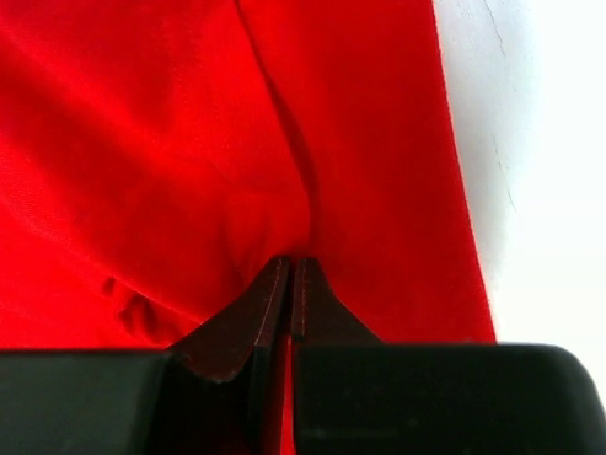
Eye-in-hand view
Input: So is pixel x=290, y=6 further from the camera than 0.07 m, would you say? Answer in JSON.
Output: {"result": true}
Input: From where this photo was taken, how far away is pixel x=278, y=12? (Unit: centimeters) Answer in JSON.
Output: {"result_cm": 12.1}
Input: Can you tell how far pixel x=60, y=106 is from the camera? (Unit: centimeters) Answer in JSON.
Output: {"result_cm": 13.3}
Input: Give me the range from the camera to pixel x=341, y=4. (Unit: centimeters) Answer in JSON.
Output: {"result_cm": 11.9}
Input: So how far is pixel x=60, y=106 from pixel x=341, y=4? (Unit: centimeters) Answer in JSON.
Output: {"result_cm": 8.2}
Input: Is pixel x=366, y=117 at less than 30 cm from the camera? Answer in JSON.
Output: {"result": true}
